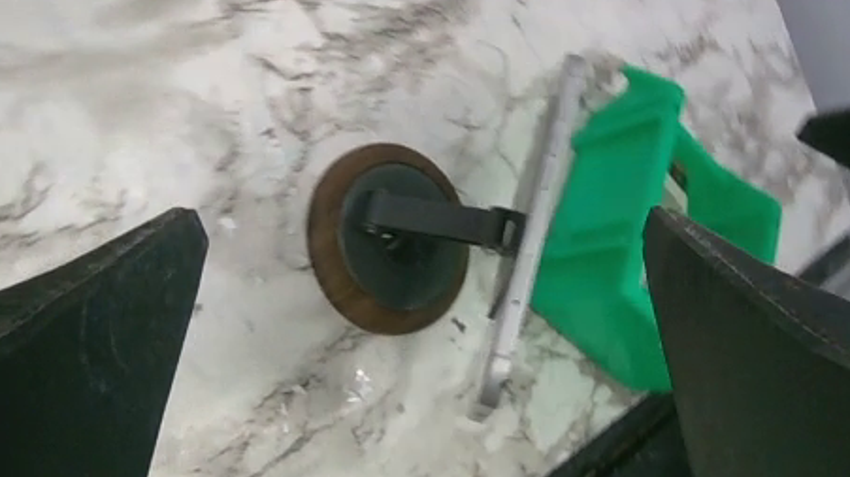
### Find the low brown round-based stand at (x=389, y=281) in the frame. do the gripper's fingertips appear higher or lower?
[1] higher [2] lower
1

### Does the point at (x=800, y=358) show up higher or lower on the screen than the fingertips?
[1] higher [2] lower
2

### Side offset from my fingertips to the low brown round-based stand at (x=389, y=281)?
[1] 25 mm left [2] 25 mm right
1

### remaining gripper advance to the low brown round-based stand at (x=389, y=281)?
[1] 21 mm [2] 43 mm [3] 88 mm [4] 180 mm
3

